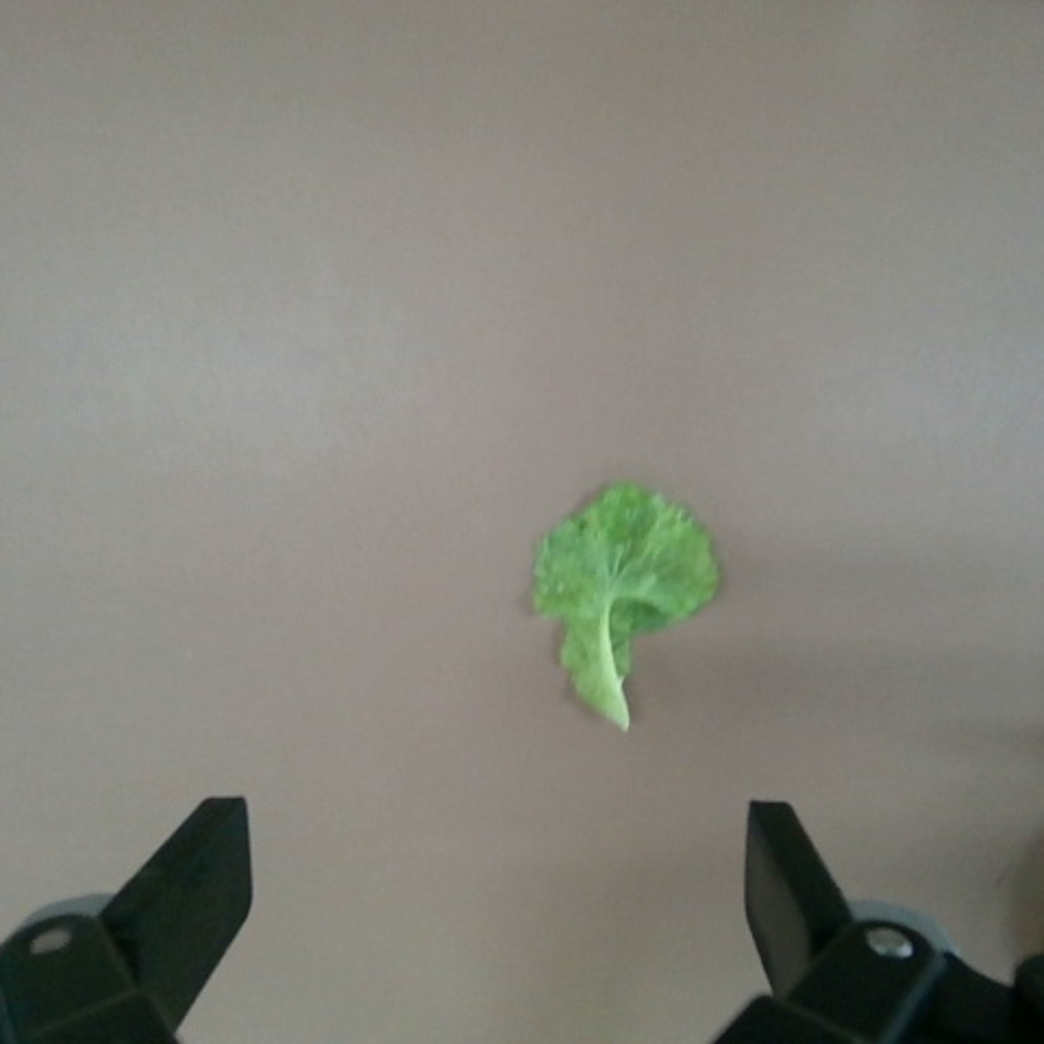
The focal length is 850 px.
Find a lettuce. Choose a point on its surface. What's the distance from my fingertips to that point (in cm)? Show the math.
Where the fingertips would meet: at (497, 850), depth ≈ 16.4 cm
Lettuce: at (618, 583), depth ≈ 60.4 cm
Forward = object depth - fingertip depth = 60.4 - 16.4 = 44.0 cm
Right of the fingertips ≈ 5.9 cm
Down from the fingertips ≈ -2.5 cm
Straight-line distance = √(forward² + right² + down²) = √(44.0² + 5.9² + (-2.5)²) = 44.5 cm
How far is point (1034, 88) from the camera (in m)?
0.601
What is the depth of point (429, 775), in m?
0.630
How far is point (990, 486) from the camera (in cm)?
62.7
